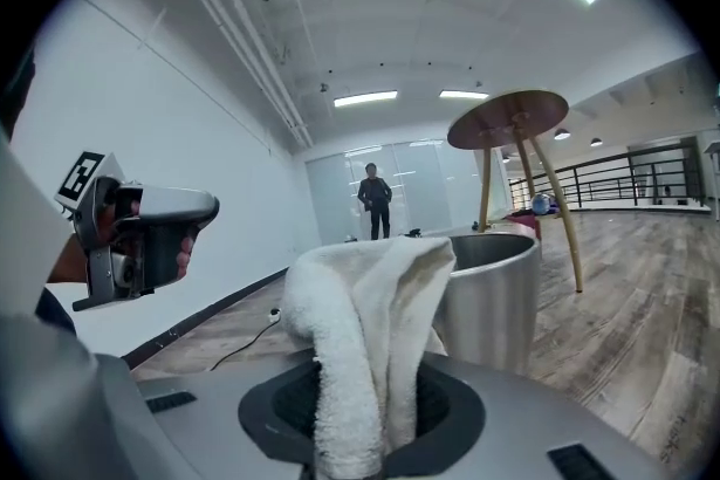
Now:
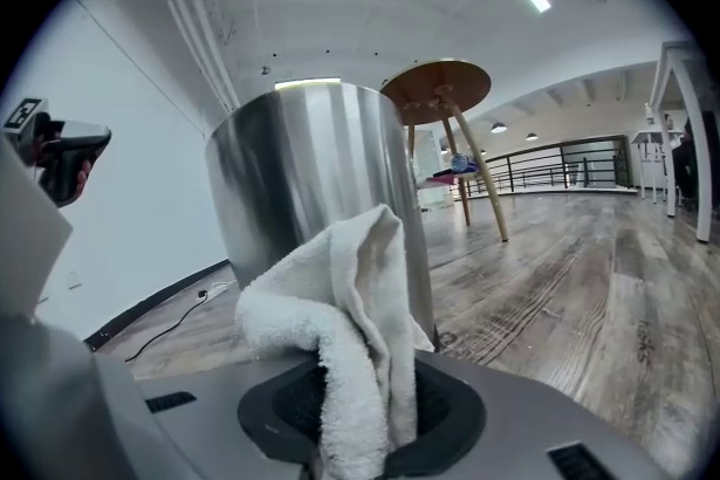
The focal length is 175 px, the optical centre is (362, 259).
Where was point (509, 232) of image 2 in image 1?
[583, 278]
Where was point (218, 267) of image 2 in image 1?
[281, 274]
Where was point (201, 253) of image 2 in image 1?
[267, 261]
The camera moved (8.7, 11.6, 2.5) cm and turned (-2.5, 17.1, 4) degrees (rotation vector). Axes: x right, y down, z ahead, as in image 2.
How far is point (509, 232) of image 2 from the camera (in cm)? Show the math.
Match in image 1: (583, 278)
Lens distortion: too large to triangulate
Depth by eye ≈ 66.8 cm
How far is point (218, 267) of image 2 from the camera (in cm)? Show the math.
Match in image 1: (281, 274)
Lens distortion: too large to triangulate
Depth by eye ≈ 199.5 cm
